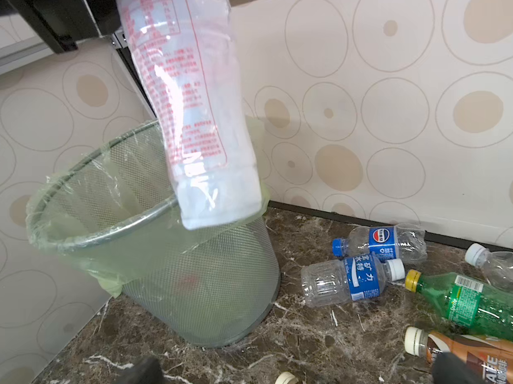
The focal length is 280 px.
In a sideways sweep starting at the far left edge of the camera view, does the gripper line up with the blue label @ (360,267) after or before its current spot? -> after
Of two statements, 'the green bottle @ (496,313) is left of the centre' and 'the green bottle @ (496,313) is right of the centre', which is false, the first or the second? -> the first
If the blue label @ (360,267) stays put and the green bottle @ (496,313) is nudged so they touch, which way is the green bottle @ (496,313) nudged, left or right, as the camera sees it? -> left
